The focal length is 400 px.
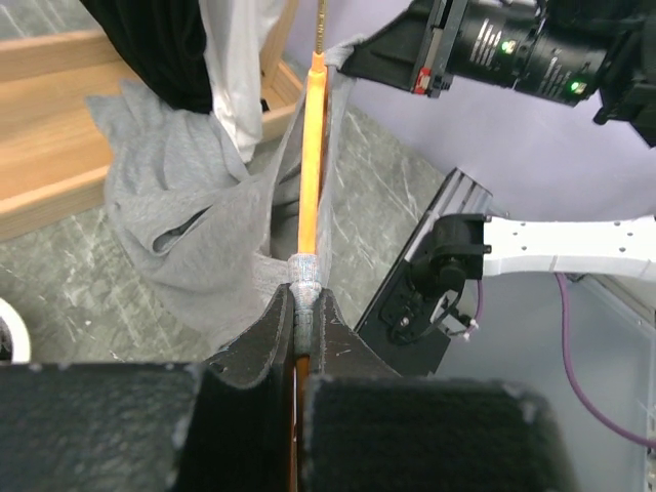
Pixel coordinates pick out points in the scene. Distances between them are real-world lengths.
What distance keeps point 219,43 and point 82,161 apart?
0.770ft

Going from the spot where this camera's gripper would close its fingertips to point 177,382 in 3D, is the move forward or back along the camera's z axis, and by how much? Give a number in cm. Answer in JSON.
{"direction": "back", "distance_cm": 11.6}

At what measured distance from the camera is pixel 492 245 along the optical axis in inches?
19.26

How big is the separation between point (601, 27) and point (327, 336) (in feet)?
1.007

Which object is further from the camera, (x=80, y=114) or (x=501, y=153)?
(x=501, y=153)

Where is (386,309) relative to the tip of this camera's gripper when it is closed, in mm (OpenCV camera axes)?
(92, 69, 428)

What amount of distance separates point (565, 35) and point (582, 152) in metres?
0.459

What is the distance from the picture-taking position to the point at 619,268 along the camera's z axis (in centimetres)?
45.0

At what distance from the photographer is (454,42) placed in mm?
308

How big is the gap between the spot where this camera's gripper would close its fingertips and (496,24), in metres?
0.272

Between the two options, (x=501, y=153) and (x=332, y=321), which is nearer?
(x=332, y=321)

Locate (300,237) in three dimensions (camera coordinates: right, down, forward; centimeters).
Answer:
(-0.9, -0.4, 14.0)

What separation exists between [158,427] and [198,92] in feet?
1.873

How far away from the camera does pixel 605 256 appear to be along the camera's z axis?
444mm

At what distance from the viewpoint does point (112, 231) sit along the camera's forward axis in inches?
19.52

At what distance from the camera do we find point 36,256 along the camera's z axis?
451 millimetres

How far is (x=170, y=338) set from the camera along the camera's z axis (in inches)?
18.23

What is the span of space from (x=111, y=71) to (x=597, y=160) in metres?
0.788

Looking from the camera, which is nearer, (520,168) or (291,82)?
(291,82)

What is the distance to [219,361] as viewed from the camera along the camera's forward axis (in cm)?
7.9

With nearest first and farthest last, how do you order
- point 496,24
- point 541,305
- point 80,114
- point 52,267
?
point 496,24, point 52,267, point 80,114, point 541,305

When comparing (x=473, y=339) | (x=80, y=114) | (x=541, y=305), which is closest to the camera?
(x=80, y=114)

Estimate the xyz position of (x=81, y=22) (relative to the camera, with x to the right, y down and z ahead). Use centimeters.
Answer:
(-39.1, -36.1, 63.2)

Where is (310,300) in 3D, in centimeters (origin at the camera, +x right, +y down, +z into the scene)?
(-0.5, 1.7, 12.8)

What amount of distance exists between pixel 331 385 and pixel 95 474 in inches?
0.73

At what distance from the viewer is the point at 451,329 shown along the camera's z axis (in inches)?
23.98

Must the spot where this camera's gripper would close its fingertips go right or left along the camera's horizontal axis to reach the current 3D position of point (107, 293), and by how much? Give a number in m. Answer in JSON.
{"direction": "left", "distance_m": 0.248}
